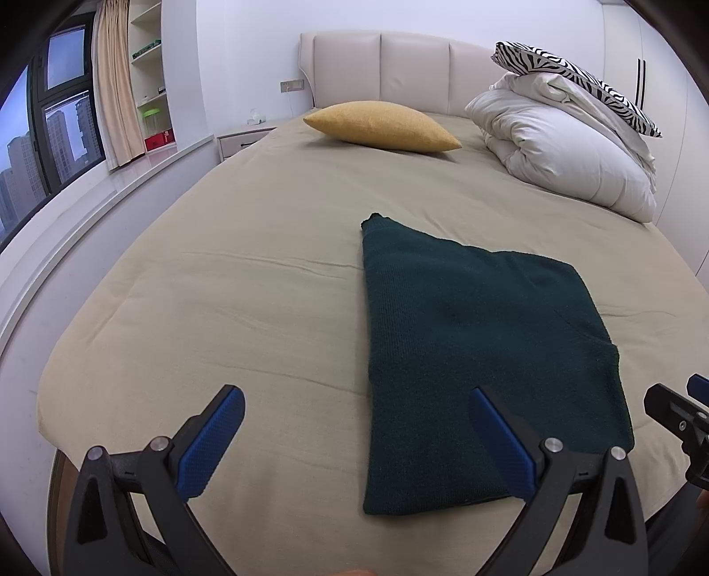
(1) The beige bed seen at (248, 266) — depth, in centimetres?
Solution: The depth is 31.9 centimetres.
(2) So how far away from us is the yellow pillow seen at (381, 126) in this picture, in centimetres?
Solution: It's 56.5 centimetres away.
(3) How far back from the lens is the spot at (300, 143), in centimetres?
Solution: 71.2 centimetres.
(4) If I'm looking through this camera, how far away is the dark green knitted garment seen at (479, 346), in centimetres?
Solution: Its depth is about 20.4 centimetres.
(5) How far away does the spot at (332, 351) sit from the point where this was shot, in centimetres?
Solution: About 23.9 centimetres.
